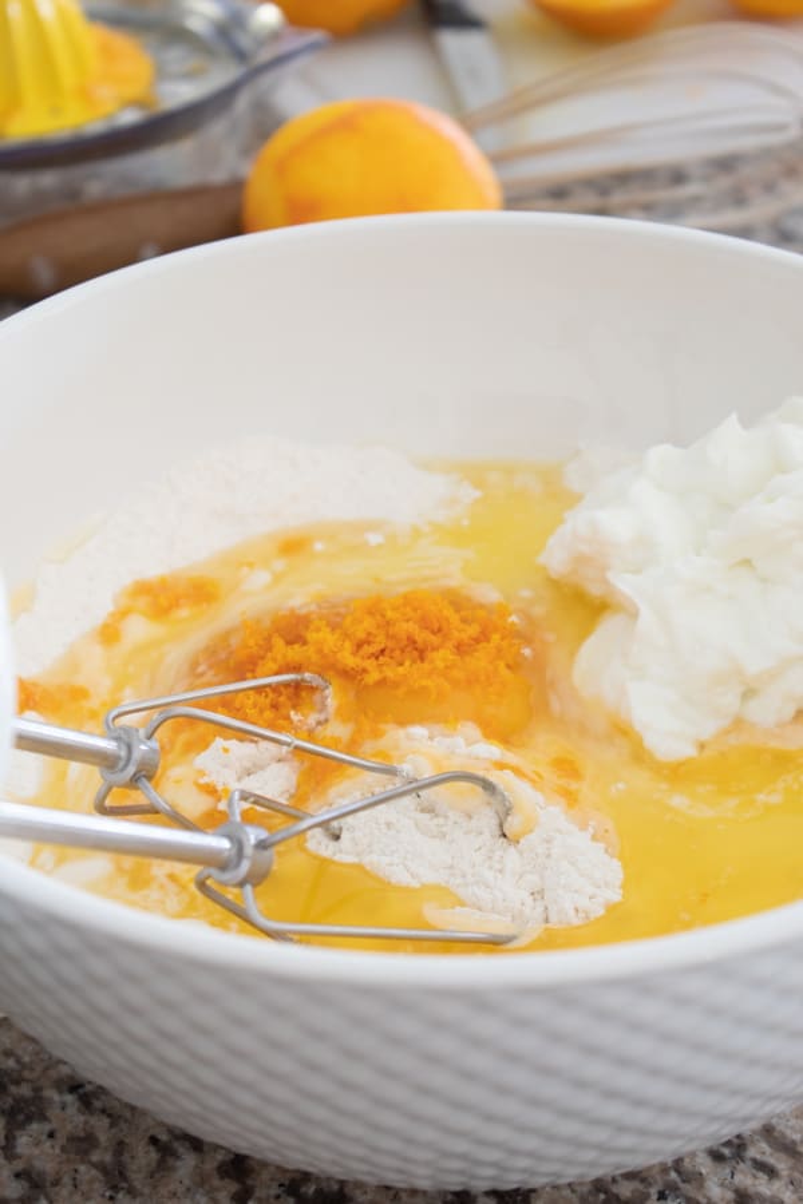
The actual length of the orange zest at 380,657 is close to 3.1 in.
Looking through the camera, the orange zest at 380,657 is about 20.6 in away.
